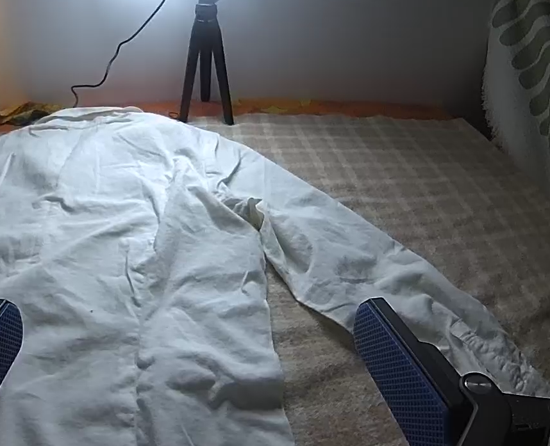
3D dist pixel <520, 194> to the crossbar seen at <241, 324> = no crossbar in view
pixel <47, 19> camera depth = 48.0 cm
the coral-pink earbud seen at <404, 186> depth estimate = coral-pink earbud not found
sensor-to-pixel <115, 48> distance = 54.1 cm
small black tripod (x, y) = <206, 32>
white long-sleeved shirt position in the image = <81, 248>
